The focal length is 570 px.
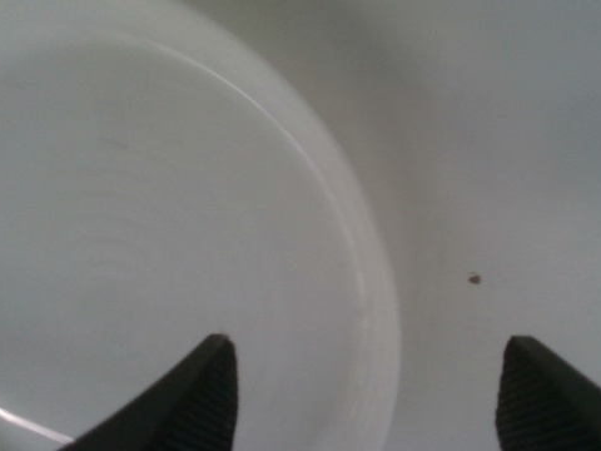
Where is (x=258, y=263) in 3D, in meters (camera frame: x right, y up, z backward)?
(-0.015, -0.013, -0.198)

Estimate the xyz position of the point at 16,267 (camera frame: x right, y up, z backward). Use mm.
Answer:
(-105, -16, -219)

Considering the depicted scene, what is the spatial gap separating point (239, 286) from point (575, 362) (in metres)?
0.12

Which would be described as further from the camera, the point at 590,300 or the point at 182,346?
the point at 182,346

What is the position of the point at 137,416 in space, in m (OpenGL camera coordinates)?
(-0.024, -0.028, -0.084)

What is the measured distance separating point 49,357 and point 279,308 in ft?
0.30

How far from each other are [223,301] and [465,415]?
3.73 inches

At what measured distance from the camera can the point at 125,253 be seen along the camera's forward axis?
0.21 metres

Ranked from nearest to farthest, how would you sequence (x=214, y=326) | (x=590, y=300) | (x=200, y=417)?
(x=200, y=417)
(x=590, y=300)
(x=214, y=326)

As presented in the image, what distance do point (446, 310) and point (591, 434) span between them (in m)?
0.12

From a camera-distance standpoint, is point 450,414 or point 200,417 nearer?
point 200,417

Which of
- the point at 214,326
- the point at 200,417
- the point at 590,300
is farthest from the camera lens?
the point at 214,326

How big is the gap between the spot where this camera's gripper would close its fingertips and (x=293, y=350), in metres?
0.09

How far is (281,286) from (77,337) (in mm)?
82

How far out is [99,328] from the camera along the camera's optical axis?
216 mm

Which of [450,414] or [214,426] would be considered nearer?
[214,426]

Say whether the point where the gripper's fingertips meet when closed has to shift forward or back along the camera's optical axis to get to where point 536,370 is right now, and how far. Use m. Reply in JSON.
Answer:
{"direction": "back", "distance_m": 0.022}

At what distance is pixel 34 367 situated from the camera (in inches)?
8.74

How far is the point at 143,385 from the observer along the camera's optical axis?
216 millimetres

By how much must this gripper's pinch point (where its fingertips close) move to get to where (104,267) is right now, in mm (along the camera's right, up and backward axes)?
(-85, 16, -92)

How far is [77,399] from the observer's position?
223mm

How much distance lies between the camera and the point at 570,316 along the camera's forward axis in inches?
7.33

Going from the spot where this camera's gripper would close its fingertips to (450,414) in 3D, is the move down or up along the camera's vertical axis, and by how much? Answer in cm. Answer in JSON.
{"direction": "down", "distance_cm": 3.6}

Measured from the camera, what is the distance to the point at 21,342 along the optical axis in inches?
8.70

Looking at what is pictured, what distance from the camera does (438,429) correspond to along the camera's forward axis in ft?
0.66

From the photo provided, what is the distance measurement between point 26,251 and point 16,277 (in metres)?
0.01

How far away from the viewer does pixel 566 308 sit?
0.19 m
